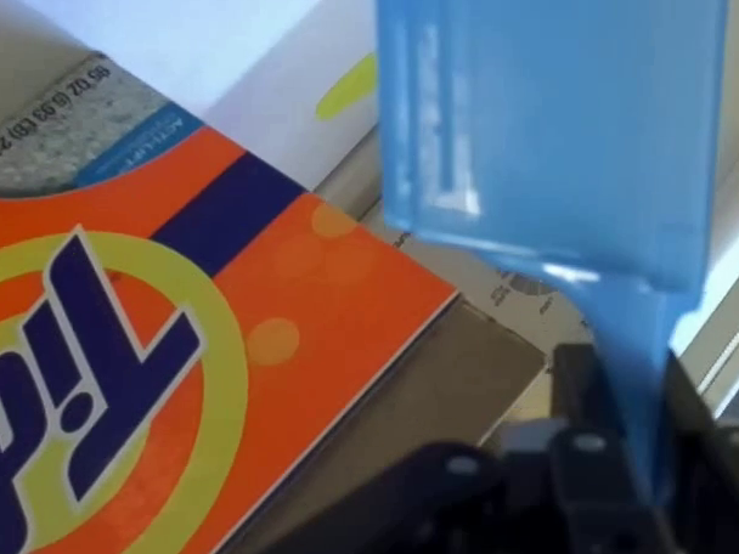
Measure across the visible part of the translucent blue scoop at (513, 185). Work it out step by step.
True size ≈ 5.5 cm
Endpoints: (383, 185), (714, 185)
Size in pixels = 714 - 383 = 331 px
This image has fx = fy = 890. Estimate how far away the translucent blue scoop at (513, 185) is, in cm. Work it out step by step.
Distance = focal length · true size / size in pixels = 890 · 5.5 / 331 = 14.8 cm
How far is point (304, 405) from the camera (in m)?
0.25
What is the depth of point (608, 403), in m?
0.14
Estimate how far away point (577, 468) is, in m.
0.12
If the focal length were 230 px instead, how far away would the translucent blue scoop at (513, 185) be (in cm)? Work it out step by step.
Distance = focal length · true size / size in pixels = 230 · 5.5 / 331 = 3.8 cm
